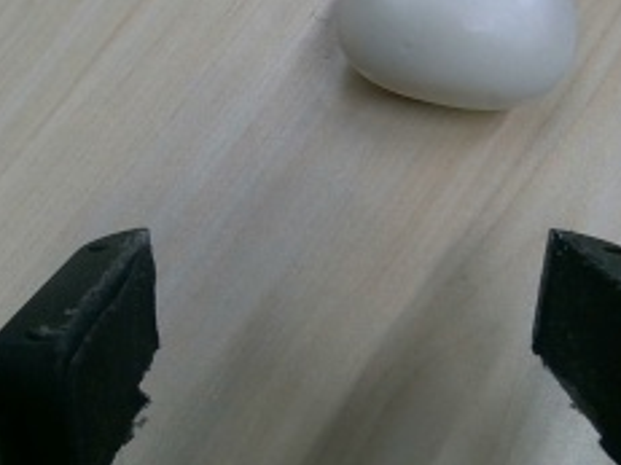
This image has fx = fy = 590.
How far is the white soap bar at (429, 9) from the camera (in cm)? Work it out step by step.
True size ≈ 4.9 cm
Endpoints: (340, 9), (573, 9)
Apparent size = 573 − 340 = 233 px
Distance from the camera = focal length × true size / apparent size = 590 × 4.9 / 233 = 12.4 cm
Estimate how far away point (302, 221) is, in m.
0.14
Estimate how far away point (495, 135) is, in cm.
14.2
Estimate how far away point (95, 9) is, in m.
0.16
